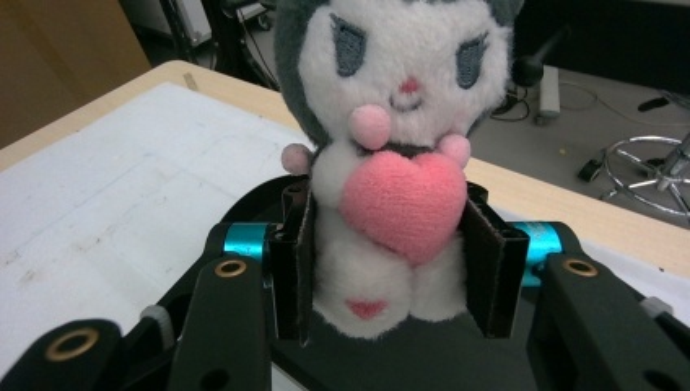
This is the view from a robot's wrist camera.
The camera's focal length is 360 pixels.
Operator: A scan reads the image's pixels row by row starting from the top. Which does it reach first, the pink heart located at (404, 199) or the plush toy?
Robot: the plush toy
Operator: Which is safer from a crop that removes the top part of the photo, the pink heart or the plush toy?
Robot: the pink heart
